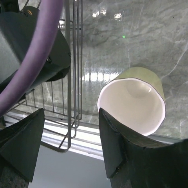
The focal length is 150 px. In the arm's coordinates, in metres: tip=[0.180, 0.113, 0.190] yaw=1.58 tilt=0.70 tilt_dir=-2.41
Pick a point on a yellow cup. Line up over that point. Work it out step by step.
Yellow cup: at (136, 102)
Going straight down, the gripper lands at: (120, 72)
Error right in the picture ≈ 0.038 m
Error up in the picture ≈ -0.051 m
Picture right, in the arm's axes = (cos(yaw), sin(yaw)) = (cos(1.58), sin(1.58)) = (-0.009, 1.000)
Picture up, in the arm's axes = (-sin(yaw), cos(yaw)) = (-1.000, -0.009)
Move = error right × picture right + error up × picture up = 0.038 × (-0.009, 1.000) + (-0.051) × (-1.000, -0.009) = (0.051, 0.038) m
Target = tip + move = (0.180, 0.113) + (0.051, 0.038) = (0.231, 0.151) m
Length of the move = √(0.051² + 0.038²) = 0.064 m
Already lined up (within 0.02 m)? 0.064 ≥ 0.02, so no
